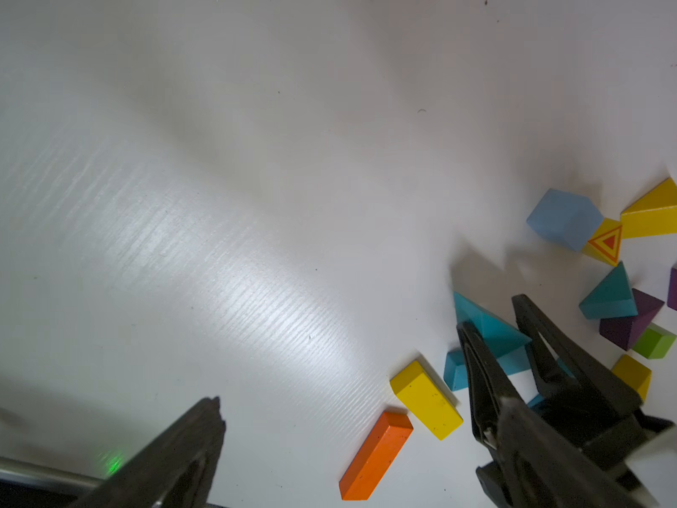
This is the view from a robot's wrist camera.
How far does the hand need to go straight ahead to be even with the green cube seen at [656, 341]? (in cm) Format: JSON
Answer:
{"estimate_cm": 17.1}
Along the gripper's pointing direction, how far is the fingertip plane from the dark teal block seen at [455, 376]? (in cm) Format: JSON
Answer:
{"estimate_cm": 11.2}
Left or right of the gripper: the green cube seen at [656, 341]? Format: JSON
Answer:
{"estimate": "right"}
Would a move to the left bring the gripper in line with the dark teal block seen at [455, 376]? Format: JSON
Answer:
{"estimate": false}
